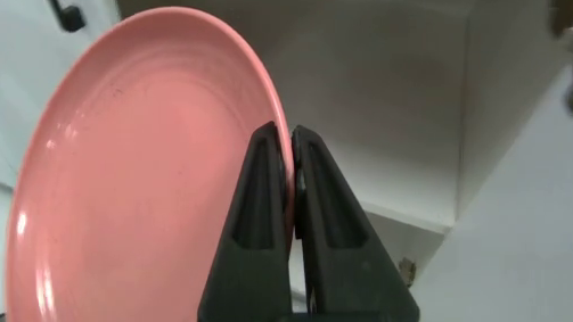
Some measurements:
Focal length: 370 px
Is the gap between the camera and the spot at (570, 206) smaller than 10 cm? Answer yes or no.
No.
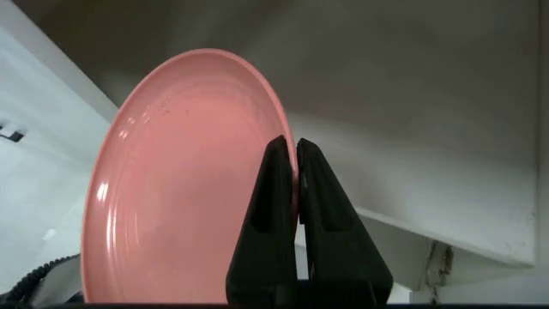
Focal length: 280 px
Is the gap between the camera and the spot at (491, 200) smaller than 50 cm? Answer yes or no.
Yes.
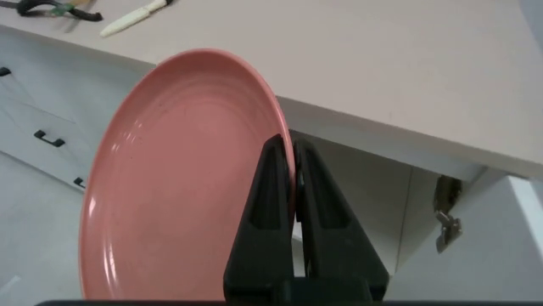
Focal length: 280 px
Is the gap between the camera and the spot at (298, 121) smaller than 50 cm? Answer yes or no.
Yes.
